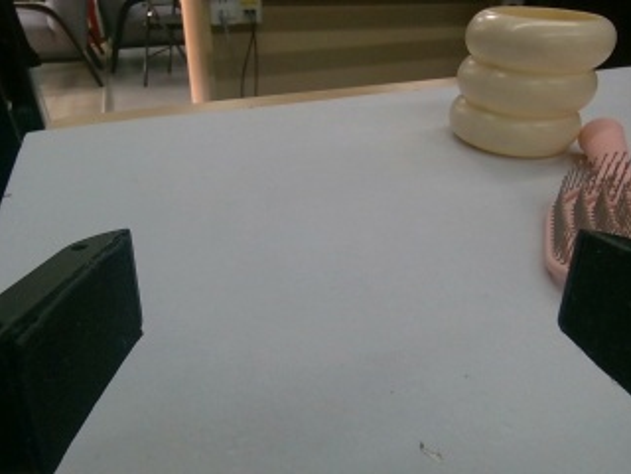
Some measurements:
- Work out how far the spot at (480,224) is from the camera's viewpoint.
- Approx. 27 cm.
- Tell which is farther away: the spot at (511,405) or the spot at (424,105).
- The spot at (424,105).
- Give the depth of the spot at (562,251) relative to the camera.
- Approx. 23 cm.
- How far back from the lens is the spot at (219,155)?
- Approx. 34 cm.
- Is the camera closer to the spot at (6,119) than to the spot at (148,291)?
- Nope.
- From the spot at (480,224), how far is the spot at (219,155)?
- Approx. 20 cm.
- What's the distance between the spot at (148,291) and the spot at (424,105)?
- Approx. 36 cm.
